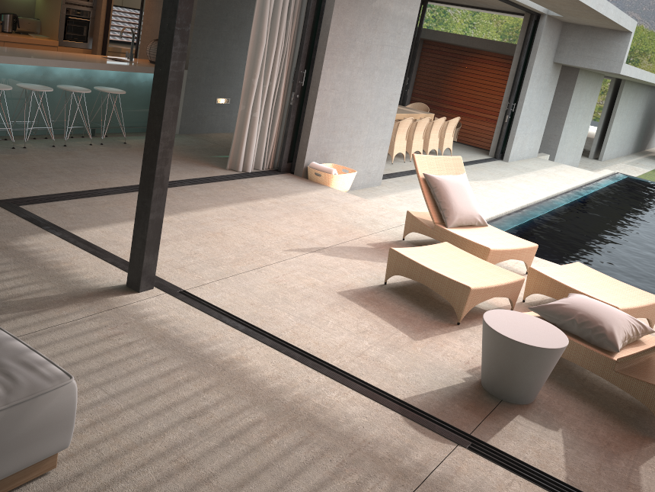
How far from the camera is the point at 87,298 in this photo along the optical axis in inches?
156

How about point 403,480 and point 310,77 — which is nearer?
point 403,480

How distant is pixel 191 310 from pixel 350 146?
5.33 meters

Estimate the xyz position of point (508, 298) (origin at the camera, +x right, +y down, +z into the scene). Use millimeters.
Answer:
(1381, 396, 5245)

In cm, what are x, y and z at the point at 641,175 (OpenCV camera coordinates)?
(1065, -242, 2306)

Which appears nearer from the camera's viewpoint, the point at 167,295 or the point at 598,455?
the point at 598,455

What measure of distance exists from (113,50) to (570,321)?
28.0 ft

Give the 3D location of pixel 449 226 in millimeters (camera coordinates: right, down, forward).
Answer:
(1106, -183, 6141)

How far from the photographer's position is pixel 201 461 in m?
2.81

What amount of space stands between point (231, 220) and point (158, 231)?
6.28ft

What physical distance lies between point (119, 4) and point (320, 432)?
30.2 feet

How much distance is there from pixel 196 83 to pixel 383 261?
4780 millimetres

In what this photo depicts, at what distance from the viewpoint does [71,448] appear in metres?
2.72

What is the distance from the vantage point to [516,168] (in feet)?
47.8

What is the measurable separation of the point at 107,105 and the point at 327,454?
652cm

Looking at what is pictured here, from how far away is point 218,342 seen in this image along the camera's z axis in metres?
3.79

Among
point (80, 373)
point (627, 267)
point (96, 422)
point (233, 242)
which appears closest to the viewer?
point (96, 422)

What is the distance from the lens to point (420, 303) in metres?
5.02

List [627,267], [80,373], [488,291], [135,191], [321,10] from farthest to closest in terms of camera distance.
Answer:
1. [627,267]
2. [321,10]
3. [135,191]
4. [488,291]
5. [80,373]

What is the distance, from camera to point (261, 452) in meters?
2.95

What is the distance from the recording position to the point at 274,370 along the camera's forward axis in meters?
3.63

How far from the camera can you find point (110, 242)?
495 cm

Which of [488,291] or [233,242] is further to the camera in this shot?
[233,242]
